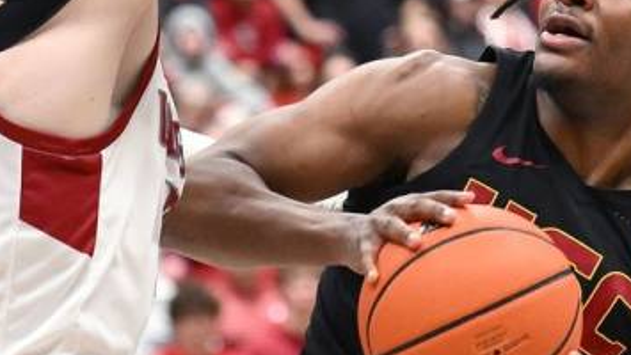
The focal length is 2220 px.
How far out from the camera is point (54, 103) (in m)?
3.48

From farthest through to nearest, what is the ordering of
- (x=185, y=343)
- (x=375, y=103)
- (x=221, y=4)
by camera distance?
1. (x=221, y=4)
2. (x=185, y=343)
3. (x=375, y=103)

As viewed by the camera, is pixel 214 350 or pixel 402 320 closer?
pixel 402 320

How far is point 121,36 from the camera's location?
3491 mm

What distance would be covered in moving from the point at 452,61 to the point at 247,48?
8719 mm

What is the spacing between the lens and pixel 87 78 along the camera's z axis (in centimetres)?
349

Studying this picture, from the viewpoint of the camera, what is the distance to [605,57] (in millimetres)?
4318

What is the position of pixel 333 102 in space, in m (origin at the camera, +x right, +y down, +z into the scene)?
(0.03, -0.15, 4.29)

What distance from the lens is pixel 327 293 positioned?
14.6 ft

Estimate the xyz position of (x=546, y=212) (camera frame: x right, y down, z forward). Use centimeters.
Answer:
(45, 7, 430)

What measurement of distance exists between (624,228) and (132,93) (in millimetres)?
1191

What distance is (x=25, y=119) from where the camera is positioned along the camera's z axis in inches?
137

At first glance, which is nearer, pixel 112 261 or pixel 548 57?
pixel 112 261

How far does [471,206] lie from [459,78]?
0.62m

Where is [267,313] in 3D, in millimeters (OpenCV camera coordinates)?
(-218, 618, 10111)

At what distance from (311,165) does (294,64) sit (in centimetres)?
802

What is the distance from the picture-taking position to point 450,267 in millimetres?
3712

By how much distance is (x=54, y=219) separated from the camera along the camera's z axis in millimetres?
3534

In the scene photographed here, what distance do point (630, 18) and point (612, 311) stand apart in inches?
22.5

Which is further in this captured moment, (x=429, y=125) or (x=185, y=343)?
(x=185, y=343)

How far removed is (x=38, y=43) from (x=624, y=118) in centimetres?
143

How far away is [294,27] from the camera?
43.7 feet

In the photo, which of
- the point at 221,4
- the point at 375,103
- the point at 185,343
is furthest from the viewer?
the point at 221,4
